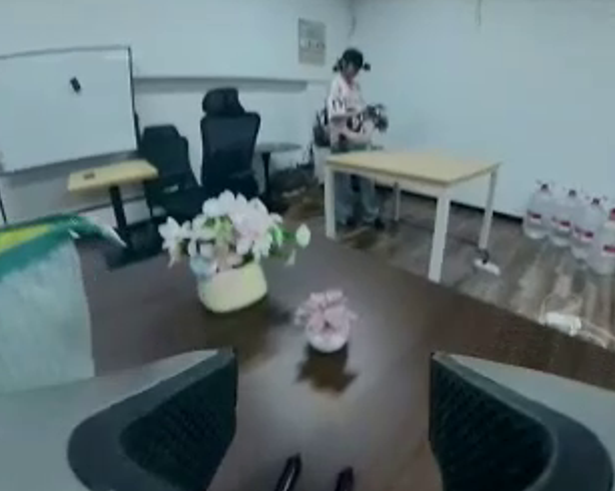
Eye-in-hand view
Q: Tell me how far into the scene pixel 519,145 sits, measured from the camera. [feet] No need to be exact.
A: Pixel 519,145 sits about 8 ft away.
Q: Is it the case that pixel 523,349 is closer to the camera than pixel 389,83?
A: yes
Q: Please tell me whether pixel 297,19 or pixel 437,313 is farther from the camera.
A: I'd go with pixel 297,19.
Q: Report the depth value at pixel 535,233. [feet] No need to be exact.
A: I'd say 8 ft.
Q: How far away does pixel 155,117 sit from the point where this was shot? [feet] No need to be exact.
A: Looks like 9 ft.
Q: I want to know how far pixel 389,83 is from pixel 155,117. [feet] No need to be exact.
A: 9 ft
